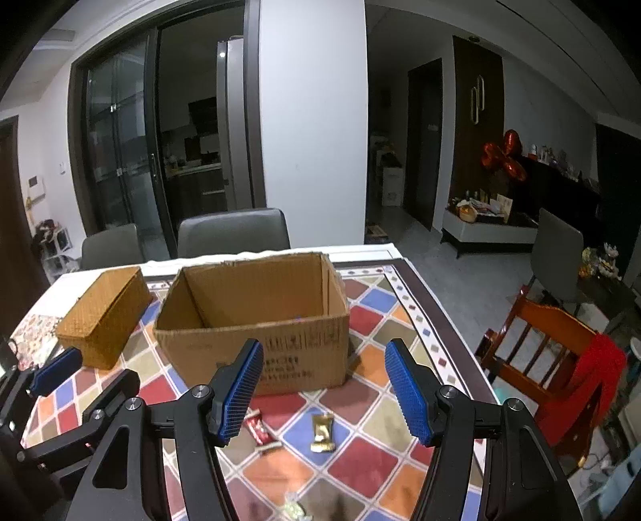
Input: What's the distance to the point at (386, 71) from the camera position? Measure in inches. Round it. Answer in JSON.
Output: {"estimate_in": 106}
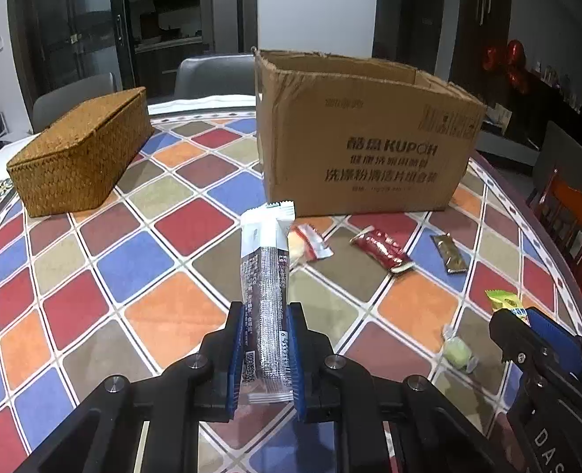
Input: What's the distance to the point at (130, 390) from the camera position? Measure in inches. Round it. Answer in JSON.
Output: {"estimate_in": 2}
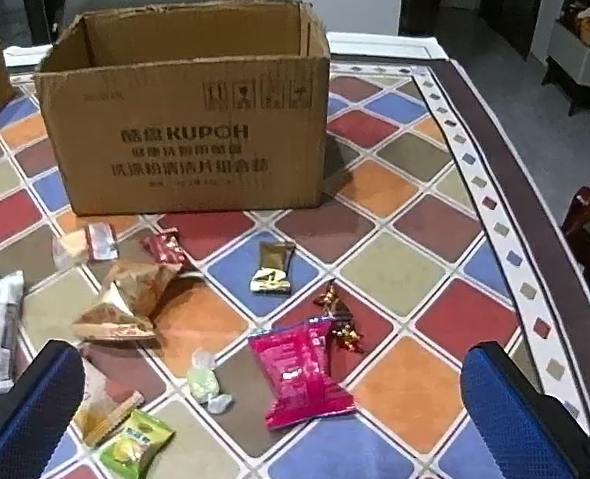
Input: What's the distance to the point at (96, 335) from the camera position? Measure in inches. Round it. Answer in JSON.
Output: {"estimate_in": 12}
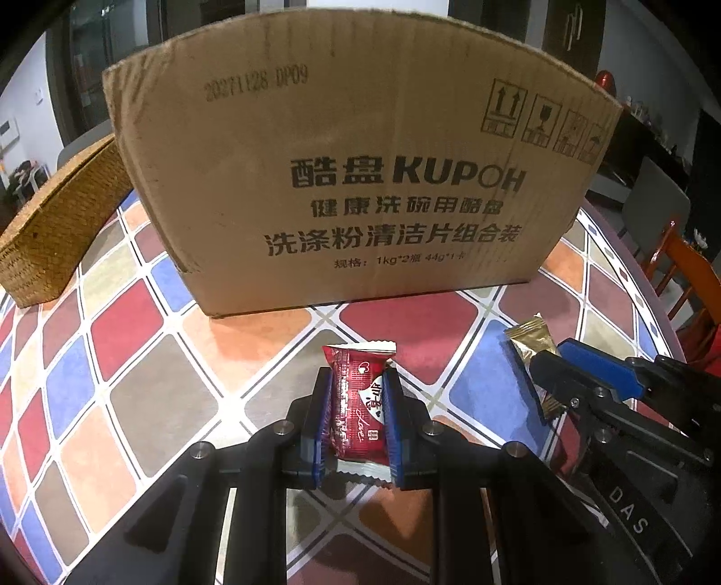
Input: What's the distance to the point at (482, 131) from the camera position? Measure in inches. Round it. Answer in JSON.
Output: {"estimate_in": 3}
